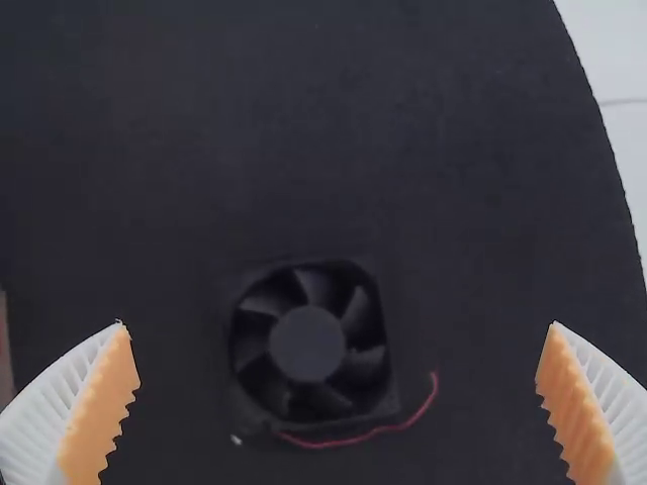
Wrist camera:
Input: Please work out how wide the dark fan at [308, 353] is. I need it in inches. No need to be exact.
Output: 4 inches.
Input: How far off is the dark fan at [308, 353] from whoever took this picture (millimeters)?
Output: 306 millimeters.
